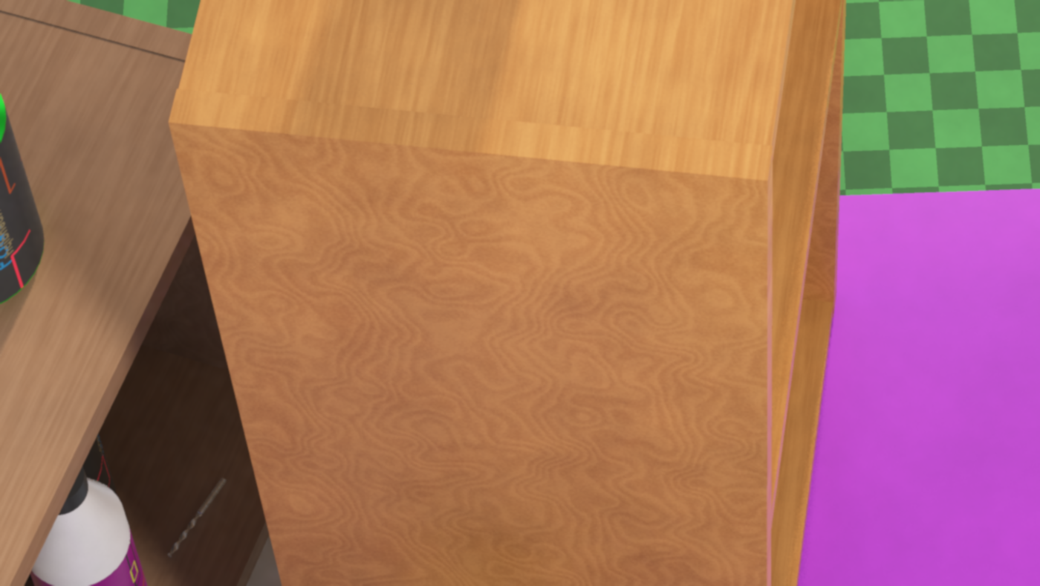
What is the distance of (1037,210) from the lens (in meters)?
2.055

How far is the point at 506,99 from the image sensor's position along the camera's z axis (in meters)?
1.374

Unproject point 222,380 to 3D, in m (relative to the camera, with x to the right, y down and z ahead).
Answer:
(-0.167, 0.049, 2.007)

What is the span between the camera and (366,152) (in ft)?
4.503

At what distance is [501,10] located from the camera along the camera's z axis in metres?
1.397

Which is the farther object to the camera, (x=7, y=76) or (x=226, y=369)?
(x=226, y=369)

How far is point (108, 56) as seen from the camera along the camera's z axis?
5.753 feet

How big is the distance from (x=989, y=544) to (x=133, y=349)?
52.4cm

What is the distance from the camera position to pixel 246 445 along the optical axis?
198.3cm

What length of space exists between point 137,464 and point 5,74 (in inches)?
12.12

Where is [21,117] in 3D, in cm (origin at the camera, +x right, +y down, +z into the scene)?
(-24.2, -8.5, 173.7)

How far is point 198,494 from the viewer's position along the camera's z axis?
77.48 inches

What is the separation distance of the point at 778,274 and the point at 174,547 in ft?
1.440

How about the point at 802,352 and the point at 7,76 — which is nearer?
the point at 7,76

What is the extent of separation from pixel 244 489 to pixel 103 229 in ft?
1.003

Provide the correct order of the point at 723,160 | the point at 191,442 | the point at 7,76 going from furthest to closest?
the point at 191,442 → the point at 7,76 → the point at 723,160

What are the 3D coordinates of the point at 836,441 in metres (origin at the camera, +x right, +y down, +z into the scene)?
(0.176, 0.082, 1.982)

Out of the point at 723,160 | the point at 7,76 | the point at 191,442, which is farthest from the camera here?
the point at 191,442

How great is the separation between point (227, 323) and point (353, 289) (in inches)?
2.69

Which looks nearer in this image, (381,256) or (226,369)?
(381,256)

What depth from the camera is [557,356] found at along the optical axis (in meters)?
1.480

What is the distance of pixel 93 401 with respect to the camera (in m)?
1.649

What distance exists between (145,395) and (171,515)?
8.0cm
